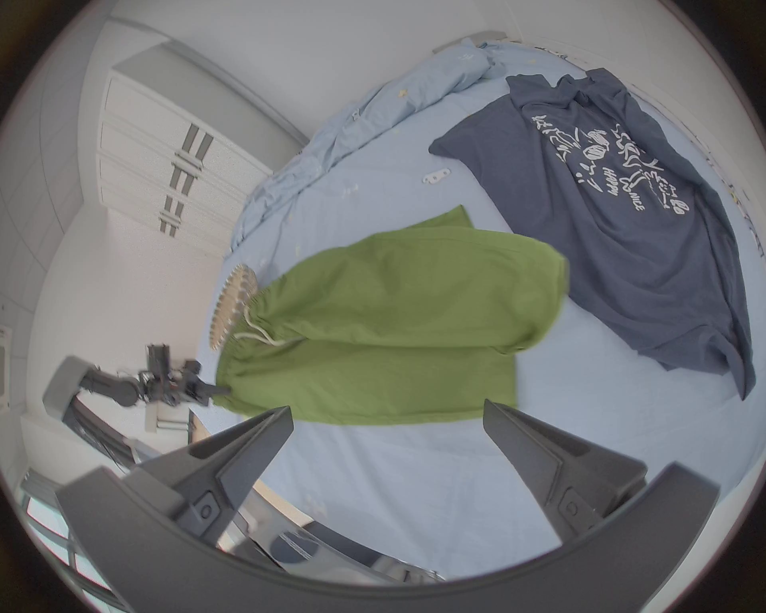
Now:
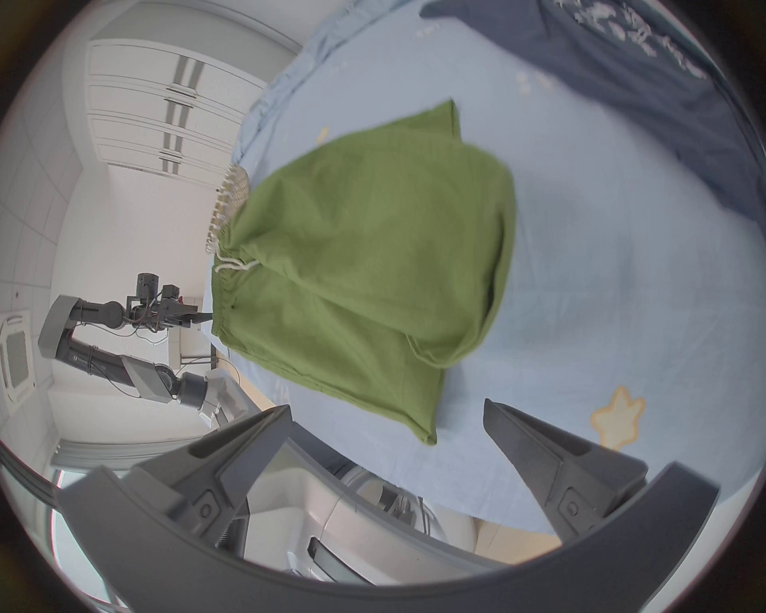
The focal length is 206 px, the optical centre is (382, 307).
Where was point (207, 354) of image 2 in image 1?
[185, 421]
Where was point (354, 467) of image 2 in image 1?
[383, 560]
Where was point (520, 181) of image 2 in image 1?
[520, 381]
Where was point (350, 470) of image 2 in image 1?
[380, 563]
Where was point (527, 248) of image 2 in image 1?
hidden
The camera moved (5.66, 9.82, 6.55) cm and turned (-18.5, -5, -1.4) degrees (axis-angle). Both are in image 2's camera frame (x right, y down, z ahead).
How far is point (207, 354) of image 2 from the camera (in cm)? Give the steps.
Same point in image 1: (185, 421)
Lens distortion: too large to triangulate
Depth by eye ≈ 266.9 cm
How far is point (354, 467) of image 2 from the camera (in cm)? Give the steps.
Same point in image 1: (383, 560)
Lens distortion: too large to triangulate
Depth by eye ≈ 26.1 cm
